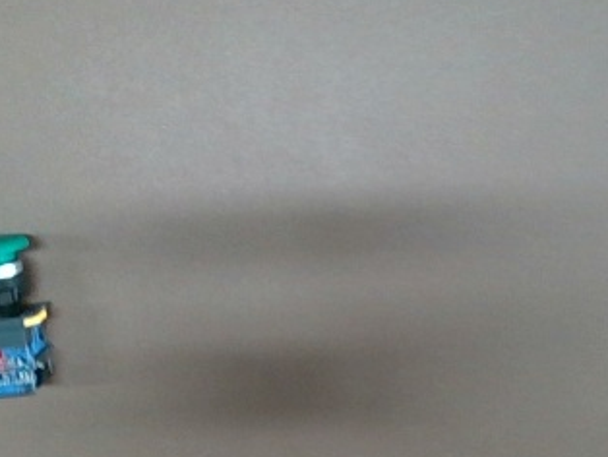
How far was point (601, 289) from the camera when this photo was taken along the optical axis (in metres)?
0.39

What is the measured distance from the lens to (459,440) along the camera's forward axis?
39.6 centimetres

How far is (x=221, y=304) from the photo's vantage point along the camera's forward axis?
1.266 feet

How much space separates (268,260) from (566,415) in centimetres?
17.7

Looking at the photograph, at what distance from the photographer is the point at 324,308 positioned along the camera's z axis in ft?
1.27

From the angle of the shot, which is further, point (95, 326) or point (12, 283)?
point (95, 326)

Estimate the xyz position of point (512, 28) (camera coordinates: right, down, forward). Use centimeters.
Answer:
(10.2, -9.8, 37.4)

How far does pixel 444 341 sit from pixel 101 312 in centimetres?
17.9

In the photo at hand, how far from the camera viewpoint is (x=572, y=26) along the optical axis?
1.227 feet

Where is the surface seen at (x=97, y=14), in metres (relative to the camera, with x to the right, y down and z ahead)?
(-0.102, -0.106, 0.370)

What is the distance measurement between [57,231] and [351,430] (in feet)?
0.61

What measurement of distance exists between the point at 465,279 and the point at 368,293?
0.164 feet

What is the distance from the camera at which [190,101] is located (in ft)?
1.23

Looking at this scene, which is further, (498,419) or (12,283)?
(498,419)

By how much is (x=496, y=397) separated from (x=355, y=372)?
0.248 feet

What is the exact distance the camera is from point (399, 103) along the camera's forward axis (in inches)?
14.82

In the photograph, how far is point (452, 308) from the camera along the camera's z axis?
1.273ft

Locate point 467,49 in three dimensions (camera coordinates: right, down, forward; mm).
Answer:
(80, -88, 374)

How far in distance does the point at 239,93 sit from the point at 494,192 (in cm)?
13.7

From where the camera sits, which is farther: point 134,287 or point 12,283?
point 134,287

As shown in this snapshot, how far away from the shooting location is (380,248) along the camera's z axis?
38.4 cm
